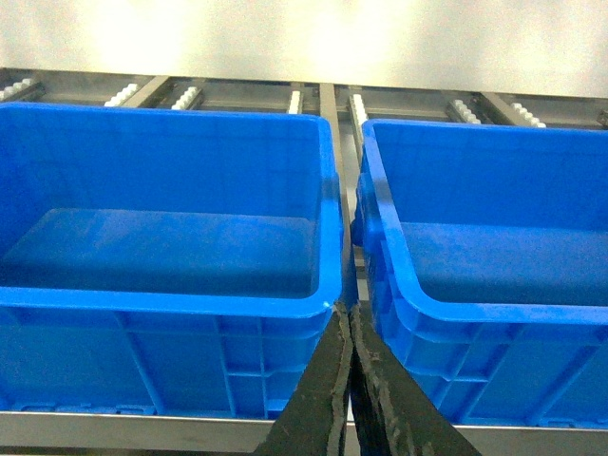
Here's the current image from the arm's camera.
Of the point at (18, 403) and the point at (218, 325), the camera is farther from the point at (18, 403).
distance from the point at (434, 318) to the point at (218, 325) is roughly 13.7 cm
Measured from the camera, the point at (434, 318) is 23.7 cm away.
Measured point to point, the point at (18, 403) and the point at (483, 322) are 38.1 cm apart.
The depth of the point at (290, 253) is 51.2 cm.
The point at (483, 322) sits 24.1 cm from the camera.
